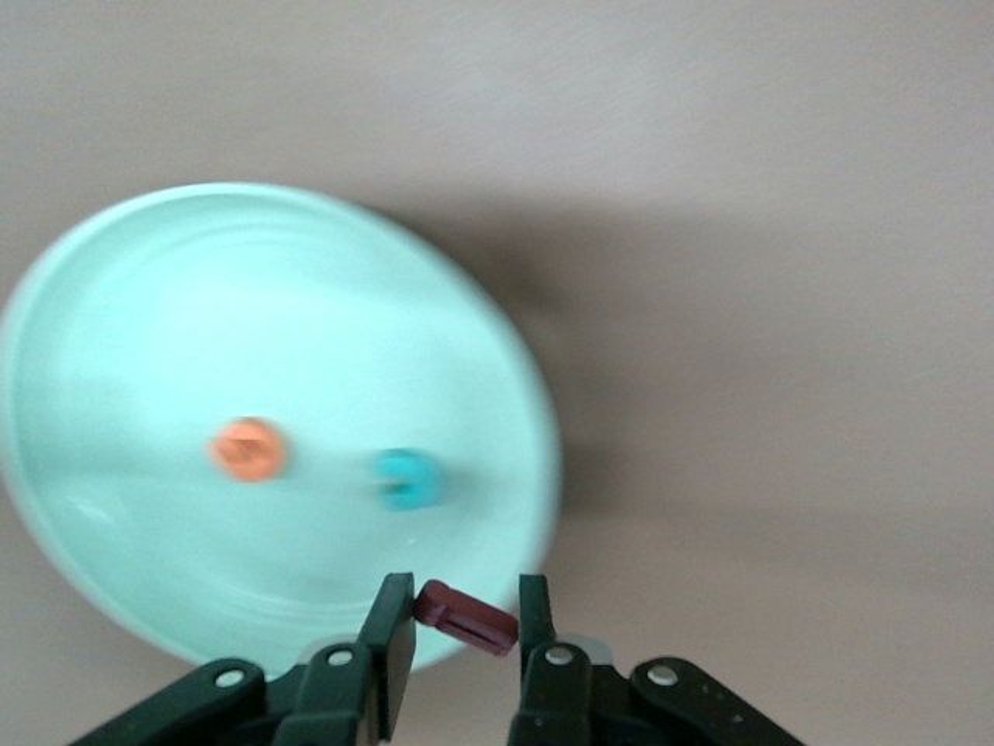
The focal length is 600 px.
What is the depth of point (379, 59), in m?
0.192
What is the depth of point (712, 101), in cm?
19.1
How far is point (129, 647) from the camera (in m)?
0.283
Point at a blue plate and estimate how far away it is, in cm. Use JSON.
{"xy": [202, 306], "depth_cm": 21.9}
